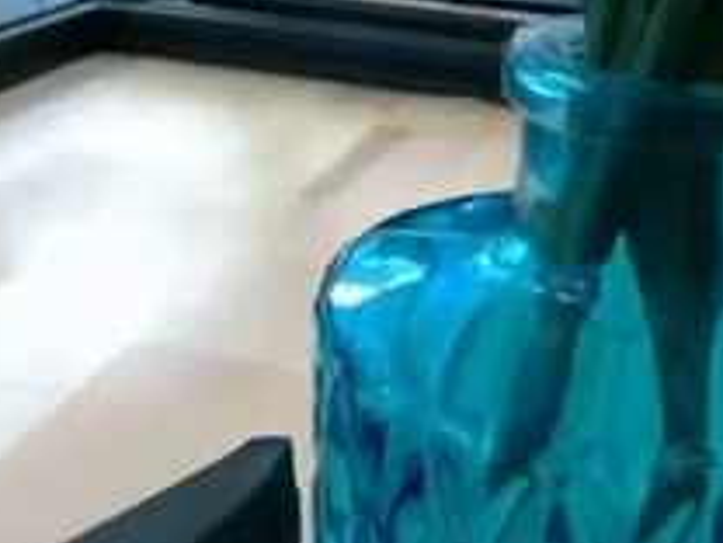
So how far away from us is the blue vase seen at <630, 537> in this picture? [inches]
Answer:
3.7
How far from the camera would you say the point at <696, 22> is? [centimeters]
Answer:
8.9
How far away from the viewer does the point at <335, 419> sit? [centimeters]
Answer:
10.7
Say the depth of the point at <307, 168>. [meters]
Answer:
0.382
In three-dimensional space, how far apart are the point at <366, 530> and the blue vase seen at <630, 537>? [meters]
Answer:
0.025
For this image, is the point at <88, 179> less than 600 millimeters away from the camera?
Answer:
yes
